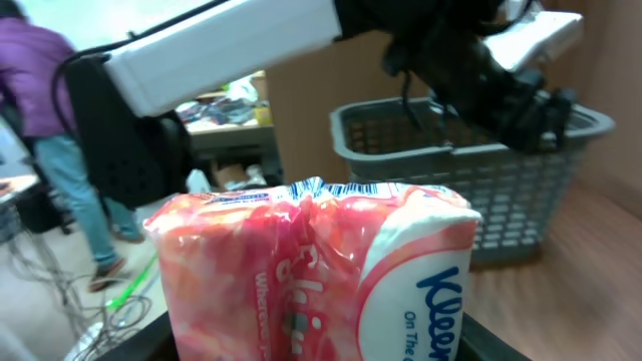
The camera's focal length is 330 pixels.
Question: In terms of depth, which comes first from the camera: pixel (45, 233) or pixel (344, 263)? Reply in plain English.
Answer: Pixel (344, 263) is the nearer one.

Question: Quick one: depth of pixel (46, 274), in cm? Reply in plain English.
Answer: 205 cm.

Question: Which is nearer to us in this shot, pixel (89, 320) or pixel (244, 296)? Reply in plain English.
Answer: Pixel (244, 296) is nearer.

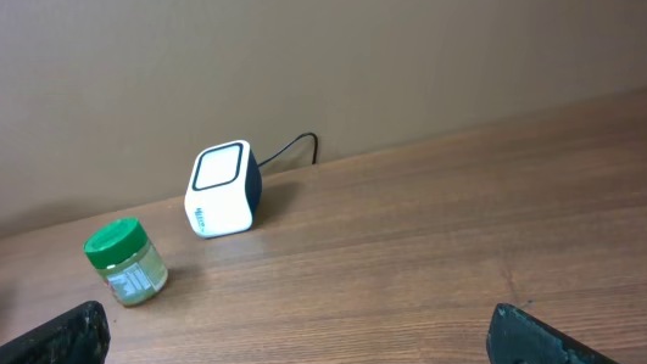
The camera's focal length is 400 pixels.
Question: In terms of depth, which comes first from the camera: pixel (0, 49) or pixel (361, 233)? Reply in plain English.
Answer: Pixel (361, 233) is the nearer one.

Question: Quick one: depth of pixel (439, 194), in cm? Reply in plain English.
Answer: 47 cm.

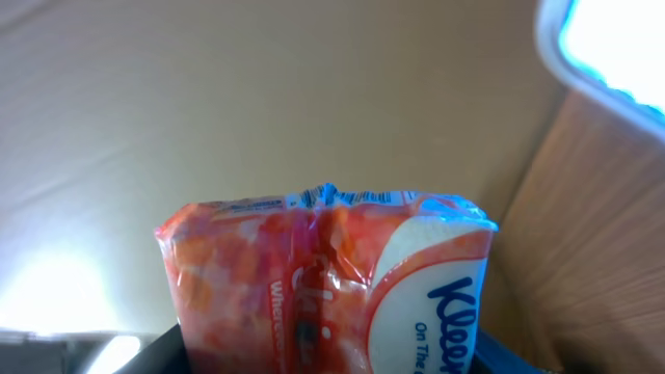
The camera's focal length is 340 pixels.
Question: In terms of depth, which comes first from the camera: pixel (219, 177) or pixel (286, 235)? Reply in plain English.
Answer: Pixel (286, 235) is the nearer one.

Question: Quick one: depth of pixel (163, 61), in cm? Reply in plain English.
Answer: 17 cm.

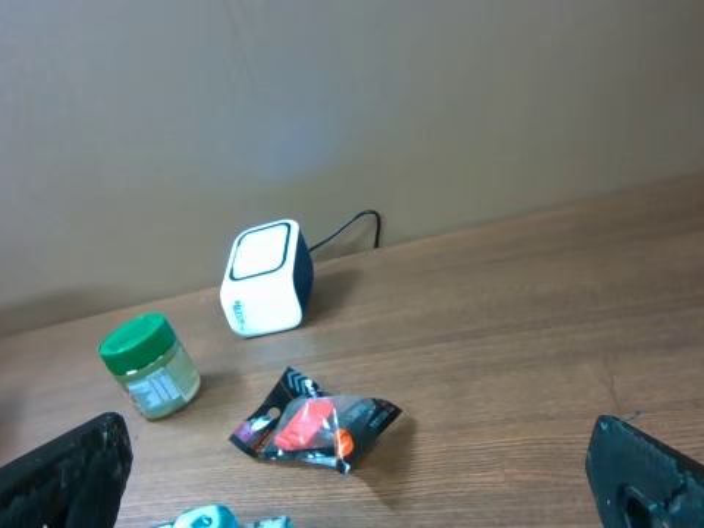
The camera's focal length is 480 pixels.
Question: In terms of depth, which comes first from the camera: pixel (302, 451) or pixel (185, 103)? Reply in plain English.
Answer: Pixel (302, 451) is the nearer one.

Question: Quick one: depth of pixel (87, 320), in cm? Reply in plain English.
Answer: 77 cm.

